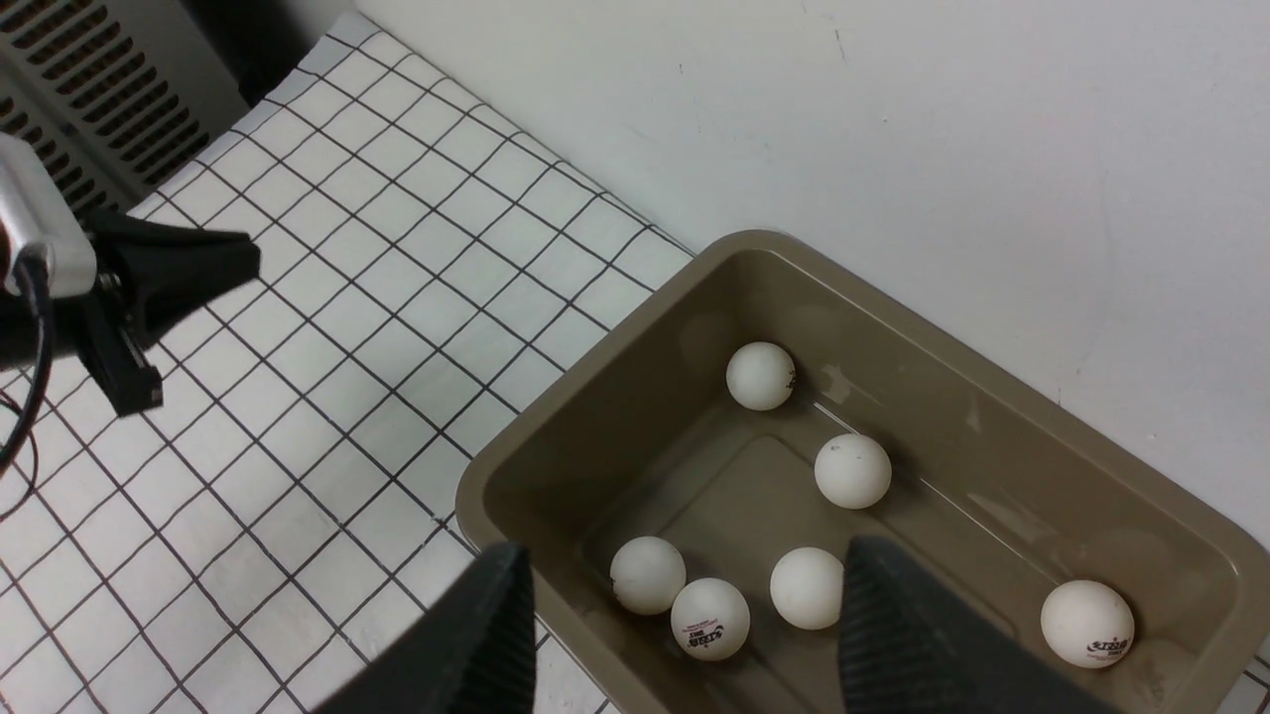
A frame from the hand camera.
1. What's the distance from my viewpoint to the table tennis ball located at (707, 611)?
44 centimetres
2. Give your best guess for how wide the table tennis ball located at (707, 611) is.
4 centimetres
